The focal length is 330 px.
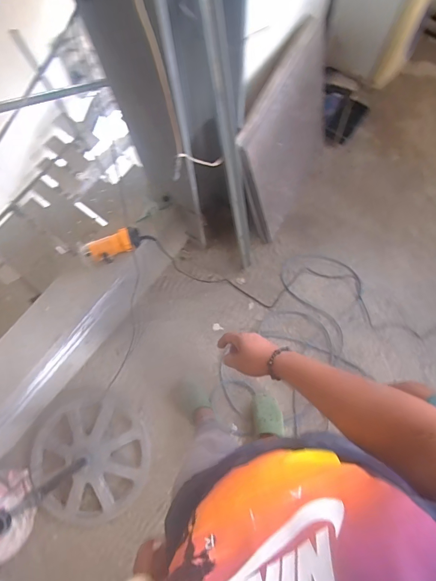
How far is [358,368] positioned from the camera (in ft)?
4.809

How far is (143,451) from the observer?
1.416 m

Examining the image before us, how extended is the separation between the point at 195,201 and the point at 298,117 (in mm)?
555

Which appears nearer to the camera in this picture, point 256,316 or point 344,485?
point 344,485

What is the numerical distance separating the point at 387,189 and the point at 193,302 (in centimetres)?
112.3

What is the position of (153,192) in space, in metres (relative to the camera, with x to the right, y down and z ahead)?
(-0.243, -0.369, 1.253)

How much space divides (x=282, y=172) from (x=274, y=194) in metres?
0.091

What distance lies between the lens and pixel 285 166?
1354mm

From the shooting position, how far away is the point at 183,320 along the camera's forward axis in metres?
1.516

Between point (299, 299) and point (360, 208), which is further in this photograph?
point (360, 208)

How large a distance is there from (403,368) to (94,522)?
4.762 ft

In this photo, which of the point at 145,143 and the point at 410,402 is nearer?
the point at 410,402

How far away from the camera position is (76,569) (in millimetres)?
1306

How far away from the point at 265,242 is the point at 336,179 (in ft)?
1.804

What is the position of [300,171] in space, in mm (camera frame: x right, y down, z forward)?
(381, -546, 1528)

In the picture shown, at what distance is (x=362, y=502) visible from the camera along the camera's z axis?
0.277 metres

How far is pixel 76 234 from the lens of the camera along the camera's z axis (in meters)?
2.101

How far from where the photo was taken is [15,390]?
1.151 meters

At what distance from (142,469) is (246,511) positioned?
1232 mm

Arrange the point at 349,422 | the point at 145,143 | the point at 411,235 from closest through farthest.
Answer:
the point at 349,422 < the point at 145,143 < the point at 411,235

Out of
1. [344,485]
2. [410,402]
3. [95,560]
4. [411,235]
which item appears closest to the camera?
[344,485]

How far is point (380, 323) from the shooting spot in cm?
151.4

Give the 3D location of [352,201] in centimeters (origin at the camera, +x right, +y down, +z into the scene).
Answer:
(69.6, -46.1, 171.7)
